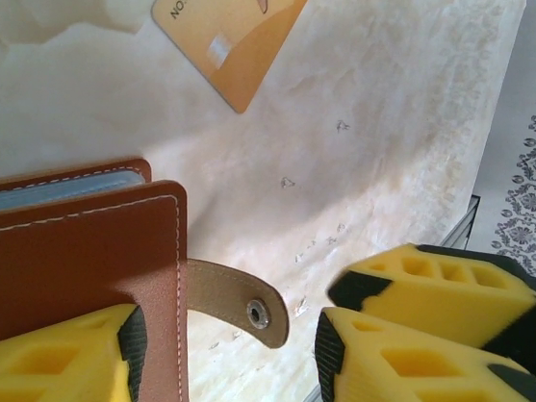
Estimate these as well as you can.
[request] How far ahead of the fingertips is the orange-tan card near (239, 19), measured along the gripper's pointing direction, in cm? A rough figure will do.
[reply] 8
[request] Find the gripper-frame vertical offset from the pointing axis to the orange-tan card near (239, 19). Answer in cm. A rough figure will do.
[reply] up 7
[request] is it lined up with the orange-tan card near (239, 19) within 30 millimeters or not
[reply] No
